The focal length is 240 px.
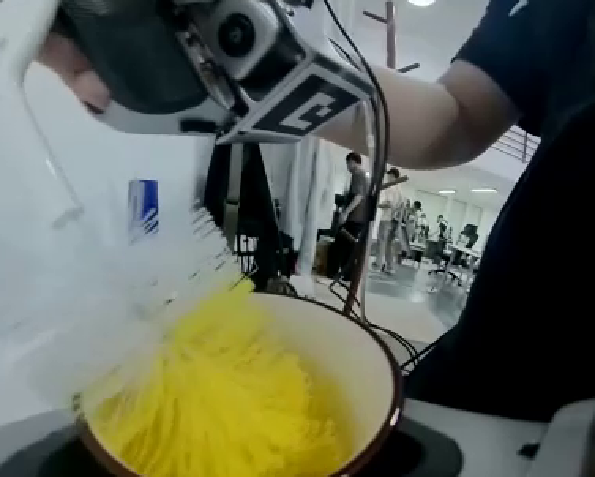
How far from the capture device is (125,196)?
34.0cm

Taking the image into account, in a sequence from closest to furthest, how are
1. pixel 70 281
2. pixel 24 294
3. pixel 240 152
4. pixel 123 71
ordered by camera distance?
pixel 123 71
pixel 24 294
pixel 70 281
pixel 240 152

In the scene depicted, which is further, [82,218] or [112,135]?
[112,135]

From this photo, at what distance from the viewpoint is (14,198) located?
15.0 cm

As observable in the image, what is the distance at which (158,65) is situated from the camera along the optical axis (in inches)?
3.00

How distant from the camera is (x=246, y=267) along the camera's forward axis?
0.53m

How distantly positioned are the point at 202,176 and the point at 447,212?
14.399 ft

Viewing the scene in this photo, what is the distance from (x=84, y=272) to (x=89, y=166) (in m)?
0.16

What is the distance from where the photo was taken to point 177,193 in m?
0.49

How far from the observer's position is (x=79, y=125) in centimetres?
23.1

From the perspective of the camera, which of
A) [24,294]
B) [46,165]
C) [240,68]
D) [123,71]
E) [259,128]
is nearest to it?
[123,71]

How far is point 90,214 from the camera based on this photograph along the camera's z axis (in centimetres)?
26.9

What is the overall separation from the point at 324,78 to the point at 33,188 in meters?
0.33

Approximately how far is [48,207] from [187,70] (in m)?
0.29

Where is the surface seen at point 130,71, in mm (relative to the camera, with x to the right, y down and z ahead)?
(-59, -68, 69)

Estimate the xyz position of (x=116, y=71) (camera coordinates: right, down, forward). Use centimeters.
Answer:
(-6.3, -6.8, 6.6)

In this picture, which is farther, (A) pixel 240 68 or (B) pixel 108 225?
(B) pixel 108 225

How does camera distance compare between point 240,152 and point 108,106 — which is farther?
point 240,152

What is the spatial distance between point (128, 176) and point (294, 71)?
38.6cm

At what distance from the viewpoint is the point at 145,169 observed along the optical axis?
0.39 m

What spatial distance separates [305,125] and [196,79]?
6.6 centimetres

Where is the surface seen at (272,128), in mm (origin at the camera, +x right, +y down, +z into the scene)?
(-12, -60, 128)

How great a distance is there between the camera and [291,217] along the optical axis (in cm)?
108.9
